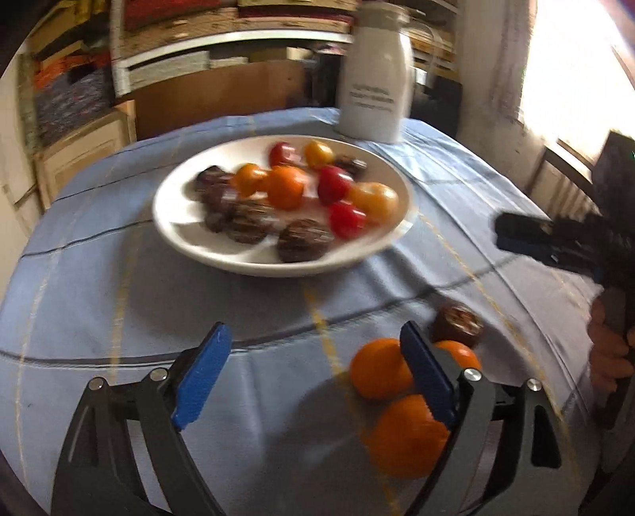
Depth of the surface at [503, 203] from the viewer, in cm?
Roughly 29.8 centimeters.
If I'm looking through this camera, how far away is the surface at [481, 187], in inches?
Somewhere near 12.8 inches.
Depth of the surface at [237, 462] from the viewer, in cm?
The depth is 9.4 centimeters.
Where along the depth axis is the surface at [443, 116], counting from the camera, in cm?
Approximately 113.5 centimeters.
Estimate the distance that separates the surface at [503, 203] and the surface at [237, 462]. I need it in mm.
~450 millimeters
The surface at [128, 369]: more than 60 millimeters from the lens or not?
Yes.
